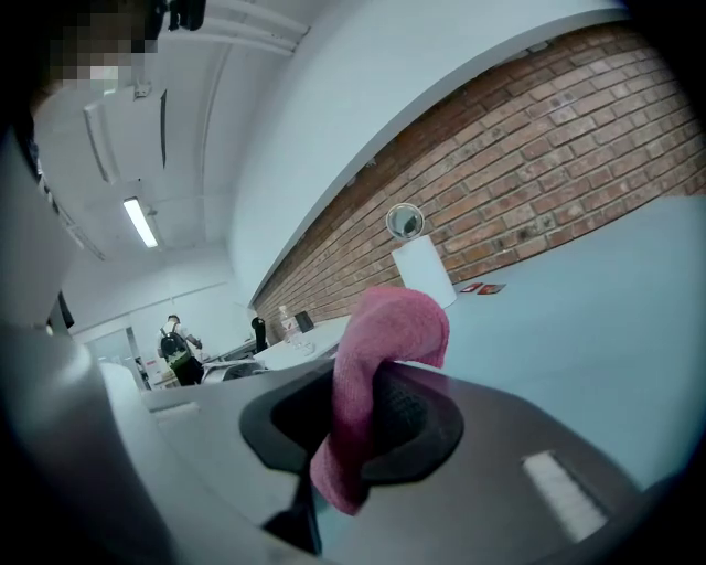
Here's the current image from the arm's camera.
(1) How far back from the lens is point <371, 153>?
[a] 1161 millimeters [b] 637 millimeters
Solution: [b]
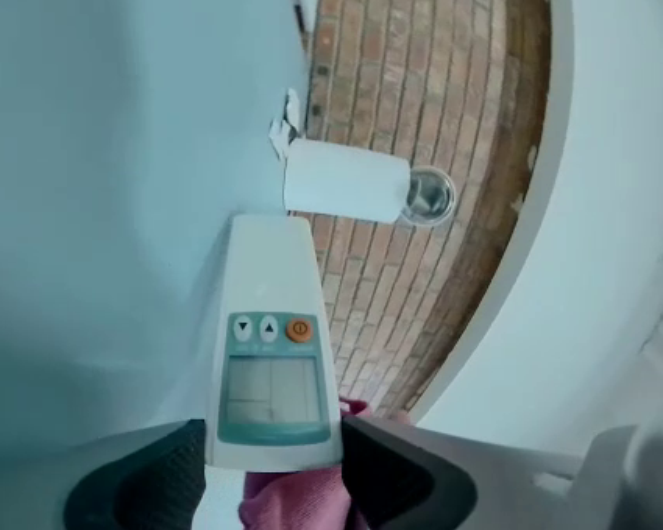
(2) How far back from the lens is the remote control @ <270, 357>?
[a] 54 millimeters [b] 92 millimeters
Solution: [b]
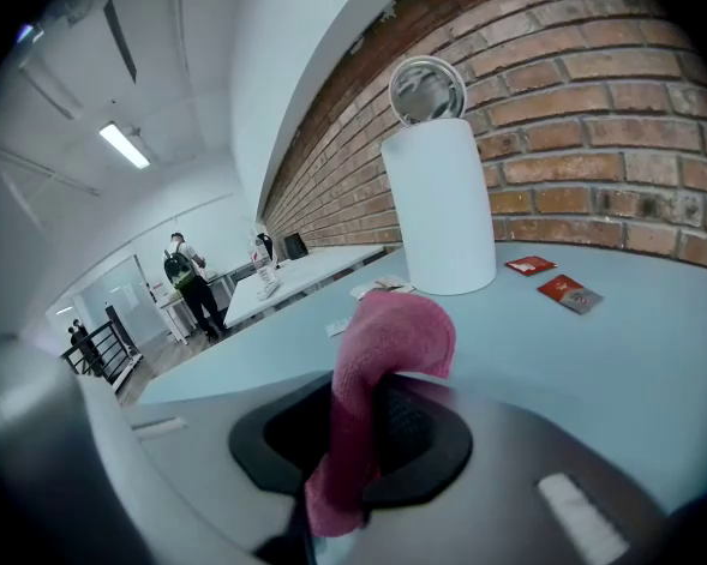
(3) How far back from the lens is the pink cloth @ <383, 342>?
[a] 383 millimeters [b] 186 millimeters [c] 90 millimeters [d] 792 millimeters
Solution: [c]
